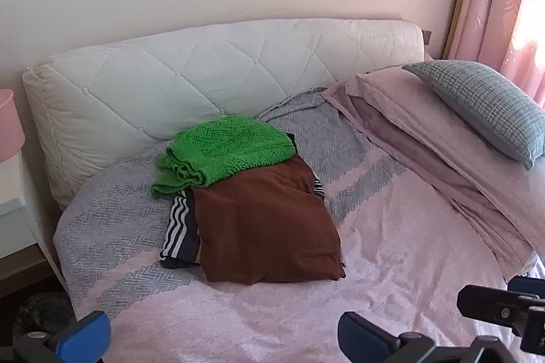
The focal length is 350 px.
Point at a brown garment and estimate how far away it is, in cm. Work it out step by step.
Location: (264, 226)
Edges: (199, 234), (330, 215)
Span in pixels = √((330 − 199)² + (234 − 215)²) = 132 px
True span ≈ 25.3 cm
Depth = focal length × true span ÷ span in pixels = 350 × 25.3 ÷ 132 = 67.1 cm
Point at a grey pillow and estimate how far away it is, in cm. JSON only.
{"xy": [505, 116], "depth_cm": 62.5}
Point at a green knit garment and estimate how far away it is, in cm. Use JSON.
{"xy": [209, 152], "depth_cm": 72.5}
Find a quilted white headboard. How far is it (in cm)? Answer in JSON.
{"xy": [102, 103], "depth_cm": 74.0}
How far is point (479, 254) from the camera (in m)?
0.68
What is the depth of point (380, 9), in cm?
123.3
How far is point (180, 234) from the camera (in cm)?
62.7
